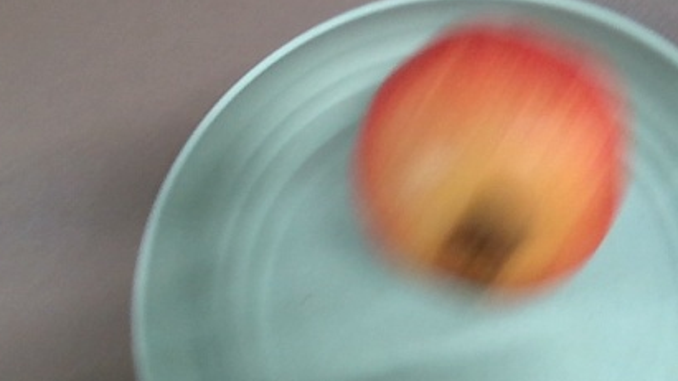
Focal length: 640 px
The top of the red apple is 7.3 cm above the work surface.
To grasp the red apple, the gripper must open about 7.0 cm.
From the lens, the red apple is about 15.8 cm away.
